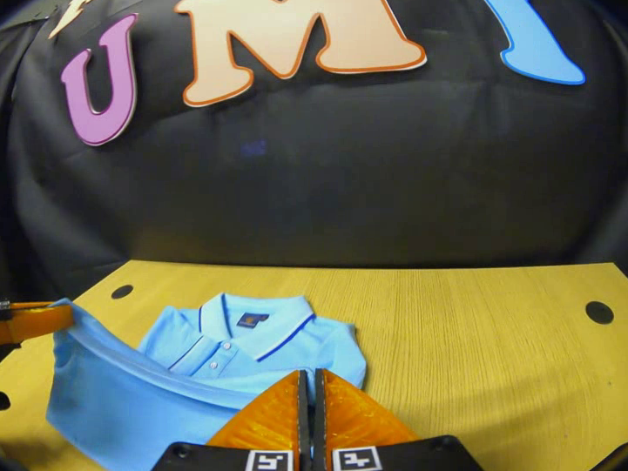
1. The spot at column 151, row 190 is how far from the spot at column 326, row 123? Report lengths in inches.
14.4 in
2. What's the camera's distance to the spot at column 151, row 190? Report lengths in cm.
47.8 cm
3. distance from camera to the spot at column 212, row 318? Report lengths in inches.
14.7 in
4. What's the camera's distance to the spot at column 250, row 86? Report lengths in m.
0.359 m
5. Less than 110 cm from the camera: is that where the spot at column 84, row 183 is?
Yes
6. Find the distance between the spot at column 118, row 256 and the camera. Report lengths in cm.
61.4 cm
